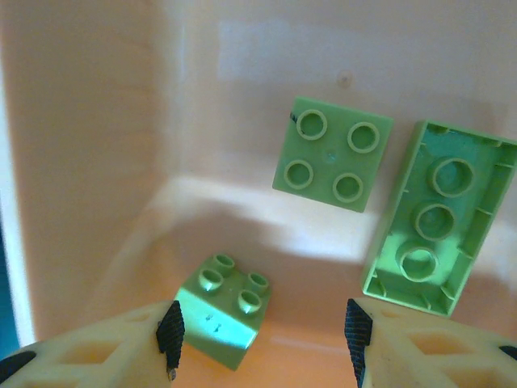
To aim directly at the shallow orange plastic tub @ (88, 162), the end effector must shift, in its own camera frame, up.
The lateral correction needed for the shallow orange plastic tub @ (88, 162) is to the left.
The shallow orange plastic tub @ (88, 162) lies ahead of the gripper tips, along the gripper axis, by 1.9 cm.
